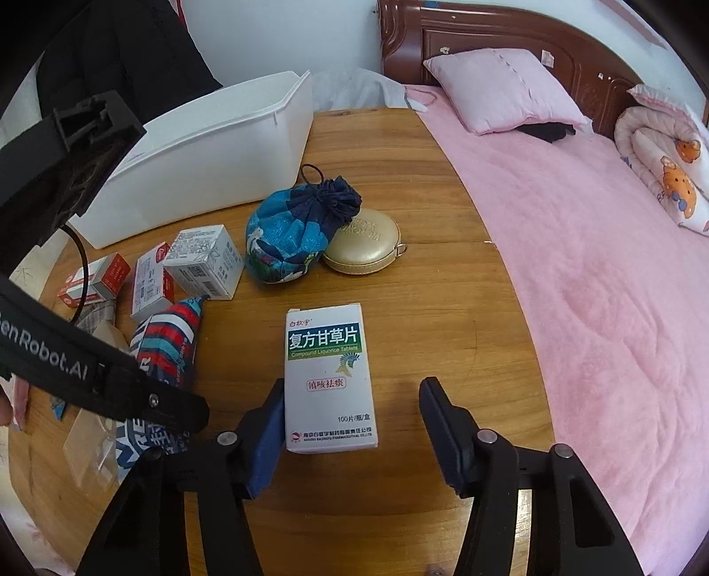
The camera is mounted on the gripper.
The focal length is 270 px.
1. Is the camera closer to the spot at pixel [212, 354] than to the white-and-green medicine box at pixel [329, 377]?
nope
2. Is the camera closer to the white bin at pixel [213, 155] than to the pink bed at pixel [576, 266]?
yep
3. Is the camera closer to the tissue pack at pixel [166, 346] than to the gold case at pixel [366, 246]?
yep
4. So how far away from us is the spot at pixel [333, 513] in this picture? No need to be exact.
about 4in
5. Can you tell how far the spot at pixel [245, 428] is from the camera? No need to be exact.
about 3in
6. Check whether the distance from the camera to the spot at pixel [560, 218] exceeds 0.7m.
nope
